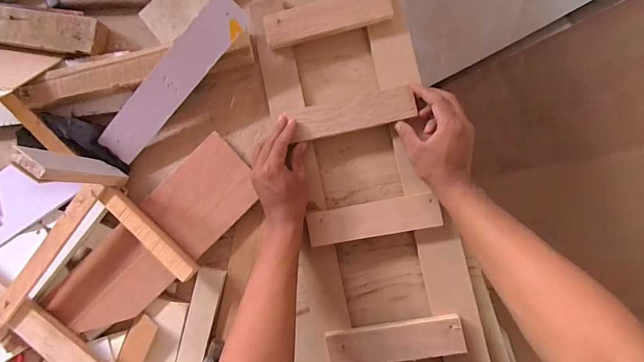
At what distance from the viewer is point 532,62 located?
1003 millimetres

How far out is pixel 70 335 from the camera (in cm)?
56.6

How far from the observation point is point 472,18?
1.12m

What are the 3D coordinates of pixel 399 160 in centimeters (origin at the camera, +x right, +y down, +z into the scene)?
(11.2, -3.1, 58.4)

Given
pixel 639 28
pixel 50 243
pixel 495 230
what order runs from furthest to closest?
1. pixel 639 28
2. pixel 50 243
3. pixel 495 230

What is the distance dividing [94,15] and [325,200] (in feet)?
1.66

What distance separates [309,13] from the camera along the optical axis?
57.1 centimetres

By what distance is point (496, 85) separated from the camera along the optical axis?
1.08 meters

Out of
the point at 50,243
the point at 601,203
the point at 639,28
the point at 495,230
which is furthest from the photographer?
the point at 601,203

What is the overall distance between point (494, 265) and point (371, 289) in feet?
0.66

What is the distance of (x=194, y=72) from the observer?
1.800 feet

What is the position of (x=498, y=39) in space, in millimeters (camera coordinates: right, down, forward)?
(471, -385, 1076)

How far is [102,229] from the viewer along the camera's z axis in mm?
595

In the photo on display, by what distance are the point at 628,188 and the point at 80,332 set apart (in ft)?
3.84

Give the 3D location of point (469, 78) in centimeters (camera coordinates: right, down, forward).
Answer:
(41.2, -29.3, 112.6)

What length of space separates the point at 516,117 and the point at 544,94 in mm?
88

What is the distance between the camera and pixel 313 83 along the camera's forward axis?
596mm

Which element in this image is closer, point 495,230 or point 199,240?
point 495,230

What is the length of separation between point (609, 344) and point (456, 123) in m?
0.27

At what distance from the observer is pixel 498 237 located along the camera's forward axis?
1.489 feet

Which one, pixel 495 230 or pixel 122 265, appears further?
pixel 122 265

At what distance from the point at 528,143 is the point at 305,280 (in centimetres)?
80.4
